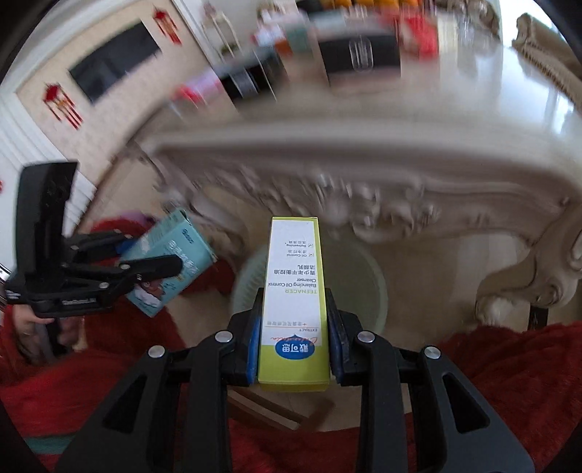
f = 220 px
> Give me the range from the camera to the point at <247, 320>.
roughly 8.9 centimetres
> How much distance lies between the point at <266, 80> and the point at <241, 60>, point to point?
roughly 3.7 centimetres
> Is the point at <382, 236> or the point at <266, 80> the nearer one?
the point at <266, 80>
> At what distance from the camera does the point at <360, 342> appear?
roughly 7.4 centimetres
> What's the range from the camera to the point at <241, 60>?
roughly 14.7 centimetres
